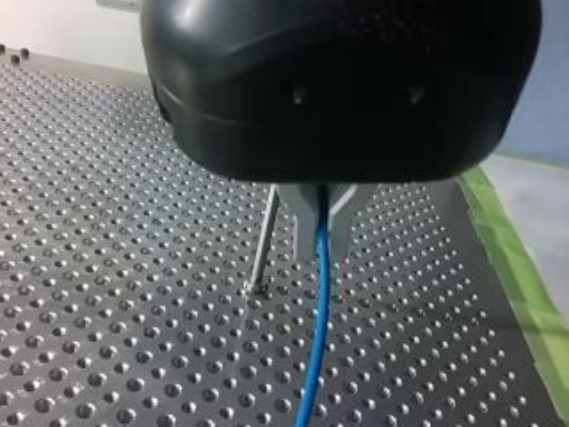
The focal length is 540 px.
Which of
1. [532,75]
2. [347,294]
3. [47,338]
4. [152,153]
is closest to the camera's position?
[47,338]

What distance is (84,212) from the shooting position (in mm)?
415

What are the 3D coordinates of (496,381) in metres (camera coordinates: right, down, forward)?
(0.136, 0.108, 0.347)

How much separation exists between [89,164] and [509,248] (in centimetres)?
39.1

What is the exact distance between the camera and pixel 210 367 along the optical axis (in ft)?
1.02

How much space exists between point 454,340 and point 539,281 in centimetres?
14.0

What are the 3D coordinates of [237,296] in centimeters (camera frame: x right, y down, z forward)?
(-3.2, 5.7, 36.7)

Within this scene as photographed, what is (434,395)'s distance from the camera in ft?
1.06

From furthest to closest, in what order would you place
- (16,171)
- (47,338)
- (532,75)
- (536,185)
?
(532,75), (536,185), (16,171), (47,338)

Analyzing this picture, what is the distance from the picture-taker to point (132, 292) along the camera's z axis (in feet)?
1.15

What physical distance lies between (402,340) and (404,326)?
0.01 meters

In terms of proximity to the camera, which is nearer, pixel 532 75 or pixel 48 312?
pixel 48 312

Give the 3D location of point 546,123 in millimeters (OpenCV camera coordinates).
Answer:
(429, -147, 899)

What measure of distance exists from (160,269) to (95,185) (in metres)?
0.13

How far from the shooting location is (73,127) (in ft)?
1.78

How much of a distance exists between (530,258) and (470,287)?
0.10 m

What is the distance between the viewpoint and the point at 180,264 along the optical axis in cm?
38.5

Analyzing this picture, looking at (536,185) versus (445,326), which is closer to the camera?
(445,326)

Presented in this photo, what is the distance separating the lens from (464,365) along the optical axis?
0.35 meters

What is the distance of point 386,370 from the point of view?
0.34 m

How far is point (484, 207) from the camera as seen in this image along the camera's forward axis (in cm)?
57.3

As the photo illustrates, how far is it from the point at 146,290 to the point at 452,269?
25.2cm

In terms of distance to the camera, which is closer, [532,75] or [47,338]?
[47,338]
